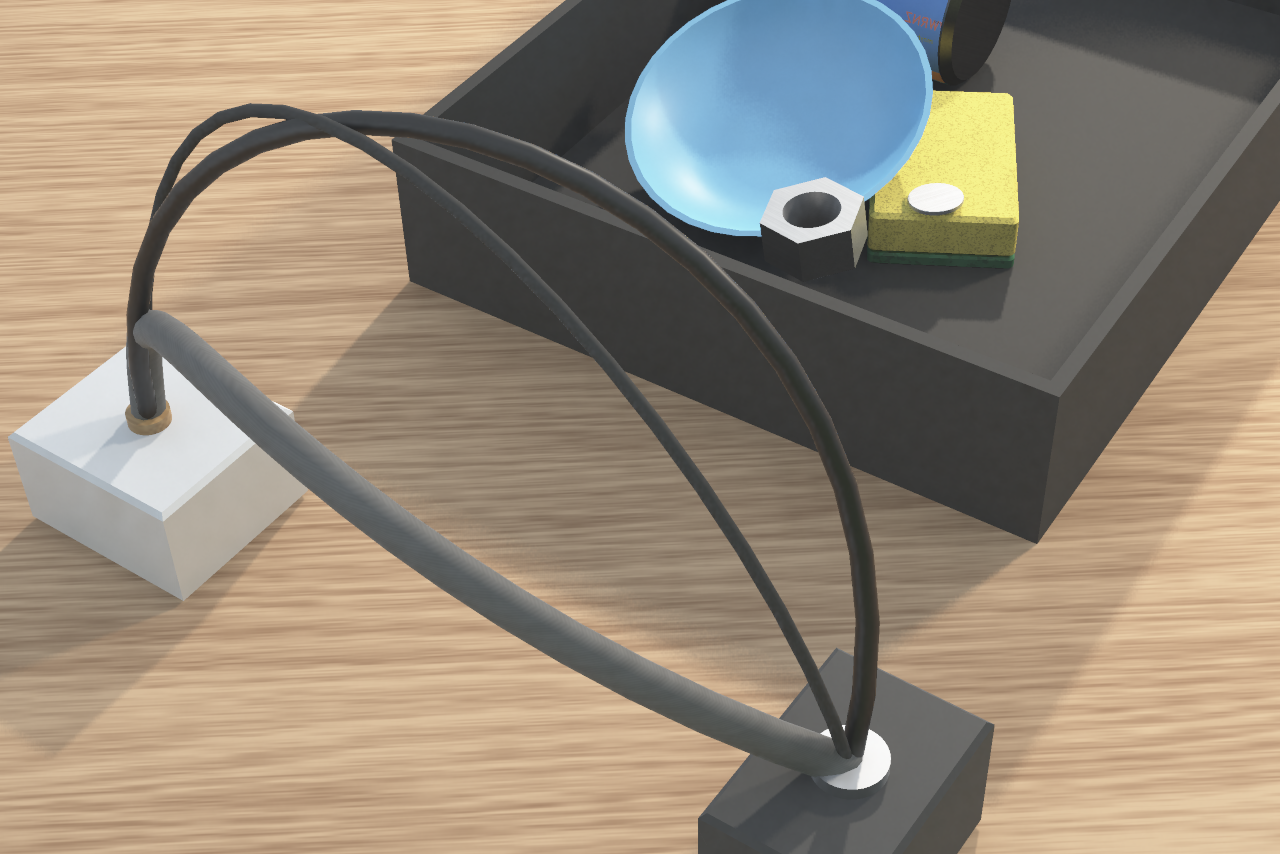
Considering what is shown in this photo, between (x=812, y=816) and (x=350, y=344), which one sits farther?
(x=350, y=344)

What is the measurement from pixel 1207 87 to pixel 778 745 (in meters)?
0.51

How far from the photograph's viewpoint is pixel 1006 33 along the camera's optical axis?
103.6 cm

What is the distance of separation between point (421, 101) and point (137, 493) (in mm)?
326

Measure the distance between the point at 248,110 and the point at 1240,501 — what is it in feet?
1.34

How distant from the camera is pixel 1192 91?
99.5cm

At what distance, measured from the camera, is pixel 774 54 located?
95.7cm

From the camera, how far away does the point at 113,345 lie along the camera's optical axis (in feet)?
2.90

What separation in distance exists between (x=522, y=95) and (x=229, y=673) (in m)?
0.31

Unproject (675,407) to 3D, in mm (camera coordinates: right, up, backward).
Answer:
(14, 8, -845)

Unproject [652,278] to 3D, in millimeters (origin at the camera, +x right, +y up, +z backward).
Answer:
(5, 58, -818)

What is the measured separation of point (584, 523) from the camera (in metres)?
0.80

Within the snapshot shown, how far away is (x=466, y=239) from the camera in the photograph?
86.9 cm

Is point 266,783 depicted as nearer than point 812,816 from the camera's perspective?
No

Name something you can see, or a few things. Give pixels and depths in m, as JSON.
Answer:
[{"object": "bowl", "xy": [776, 106], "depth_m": 0.946}, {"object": "sponge", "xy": [963, 161], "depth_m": 0.913}]

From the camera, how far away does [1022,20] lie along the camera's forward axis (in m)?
1.04

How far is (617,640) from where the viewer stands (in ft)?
2.48

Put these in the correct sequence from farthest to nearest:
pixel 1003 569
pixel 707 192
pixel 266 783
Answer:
pixel 707 192
pixel 1003 569
pixel 266 783
